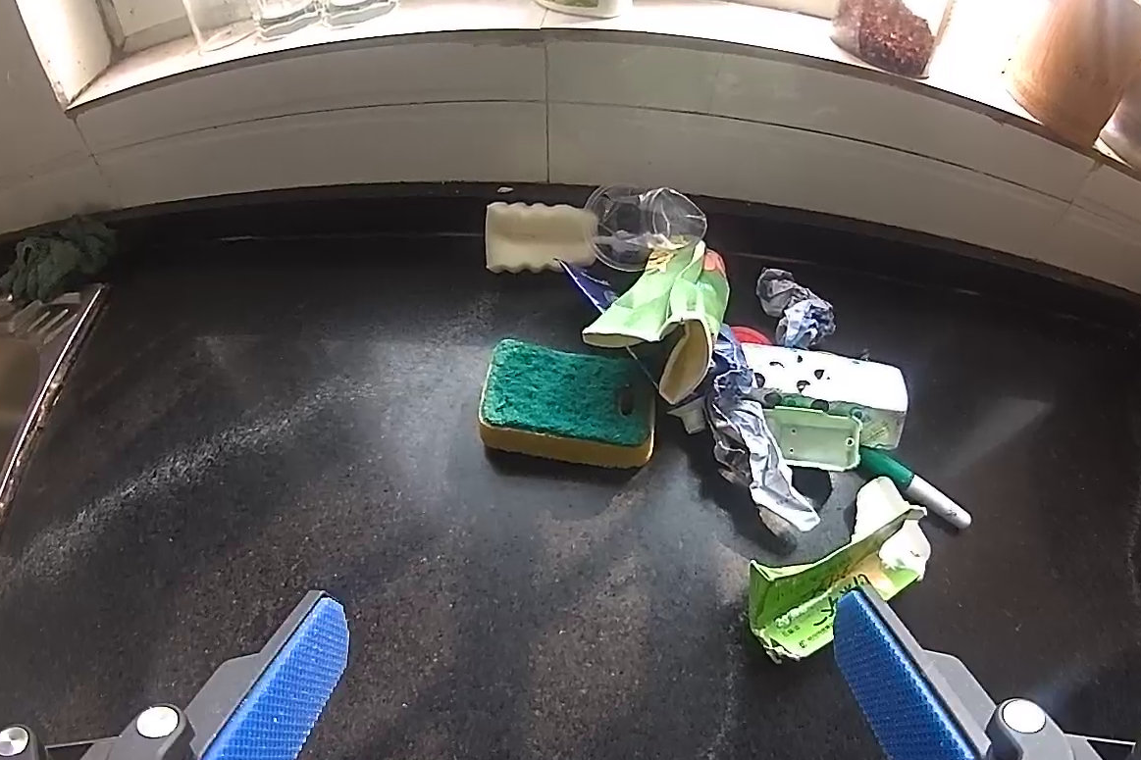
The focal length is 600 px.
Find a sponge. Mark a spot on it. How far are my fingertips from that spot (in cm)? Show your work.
Where the fingertips would meet: at (583, 581), depth ≈ 13.1 cm
Sponge: at (557, 405), depth ≈ 35.2 cm
Forward = object depth − fingertip depth = 35.2 − 13.1 = 22.1 cm
Right of the fingertips ≈ -1.6 cm
Down from the fingertips ≈ -4.6 cm
Total distance = √(forward² + right² + down²) = √(22.1² + (-1.6)² + (-4.6)²) = 22.6 cm
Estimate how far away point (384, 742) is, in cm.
27.6
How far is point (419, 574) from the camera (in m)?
0.327
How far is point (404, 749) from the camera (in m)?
0.275
